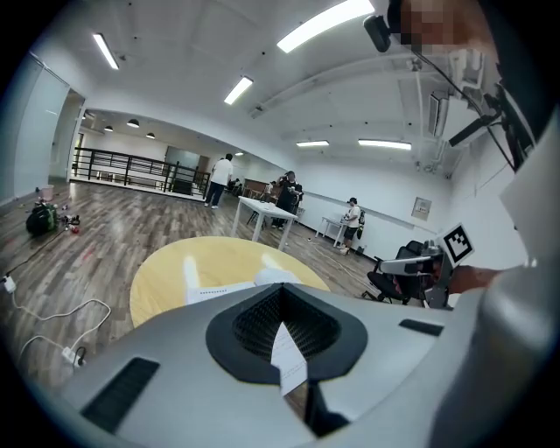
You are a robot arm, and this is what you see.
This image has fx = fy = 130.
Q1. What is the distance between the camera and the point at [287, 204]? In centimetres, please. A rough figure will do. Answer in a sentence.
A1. The distance from the camera to the point at [287, 204] is 364 centimetres.

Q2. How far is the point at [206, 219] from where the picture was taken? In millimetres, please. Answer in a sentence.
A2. The depth of the point at [206, 219] is 2666 millimetres.

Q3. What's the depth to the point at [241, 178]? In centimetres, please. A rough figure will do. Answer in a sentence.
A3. Measured from the camera, the point at [241, 178] is 611 centimetres away.

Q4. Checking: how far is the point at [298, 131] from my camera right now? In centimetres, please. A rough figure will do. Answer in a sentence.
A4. The point at [298, 131] lies at roughly 418 centimetres from the camera.

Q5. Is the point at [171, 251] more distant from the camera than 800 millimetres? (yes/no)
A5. no

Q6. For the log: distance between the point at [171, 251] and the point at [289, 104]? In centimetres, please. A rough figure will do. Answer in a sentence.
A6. The distance of the point at [171, 251] from the point at [289, 104] is about 425 centimetres.

